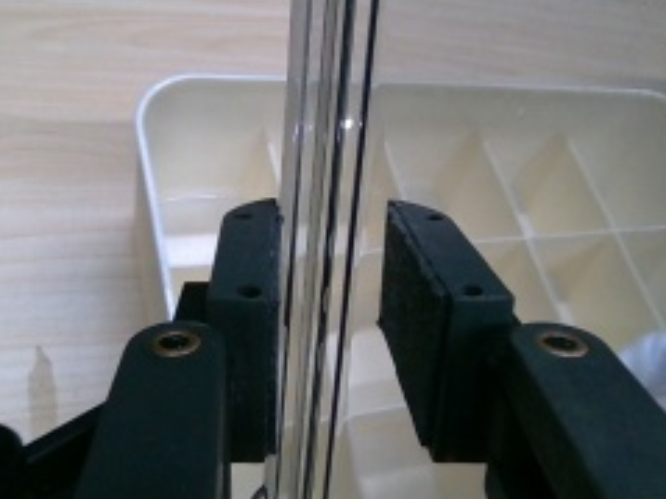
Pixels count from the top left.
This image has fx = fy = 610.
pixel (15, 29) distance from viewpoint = 301 millimeters
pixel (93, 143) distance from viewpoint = 286 millimeters
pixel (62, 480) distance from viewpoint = 64 millimeters
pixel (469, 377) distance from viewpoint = 81 millimeters
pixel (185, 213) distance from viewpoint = 281 millimeters
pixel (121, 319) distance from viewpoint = 252 millimeters
